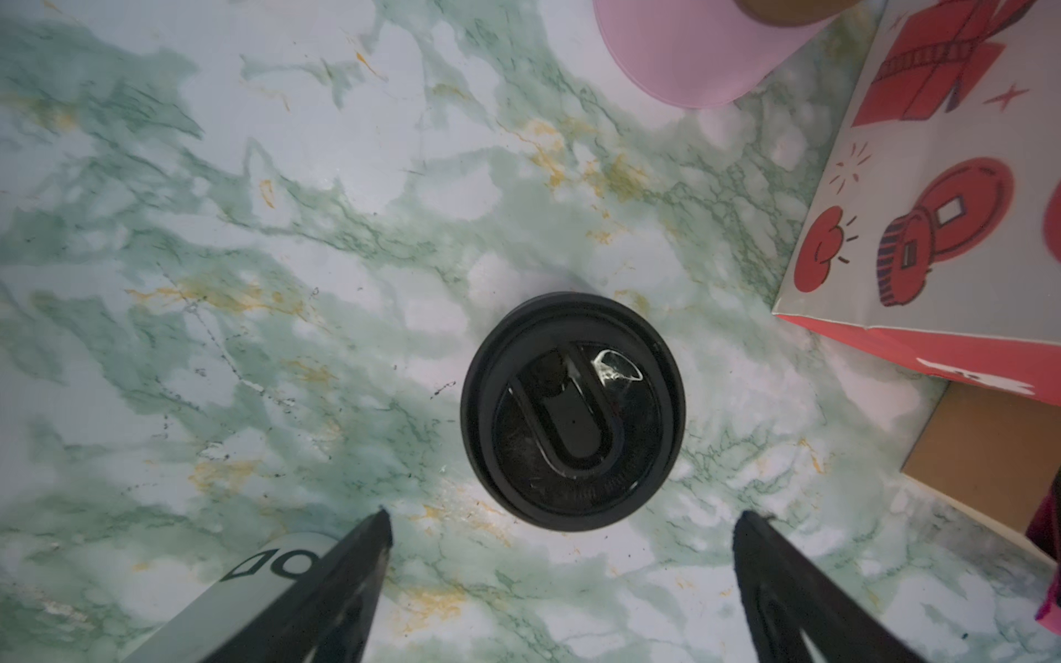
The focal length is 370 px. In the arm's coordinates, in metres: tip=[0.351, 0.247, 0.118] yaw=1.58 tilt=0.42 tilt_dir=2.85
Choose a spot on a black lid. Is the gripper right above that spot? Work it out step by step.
Black lid: pixel (572, 399)
Going straight down, the gripper lands at: (540, 461)
Offset right in the picture ≈ 0.011 m
Offset up in the picture ≈ 0.021 m
Picture right, in the arm's axes = (cos(yaw), sin(yaw)) = (cos(1.58), sin(1.58)) = (-0.009, 1.000)
Picture up, in the arm's axes = (-sin(yaw), cos(yaw)) = (-1.000, -0.009)
Move = offset right × picture right + offset up × picture up = 0.011 × (-0.009, 1.000) + 0.021 × (-1.000, -0.009) = (-0.021, 0.011) m
New position = tip + move = (0.351, 0.247) + (-0.021, 0.011) = (0.330, 0.258) m
Distance to move = √((-0.021)² + 0.011²) = 0.024 m
Lined up (within 0.02 m)? 0.024 ≥ 0.02, so no
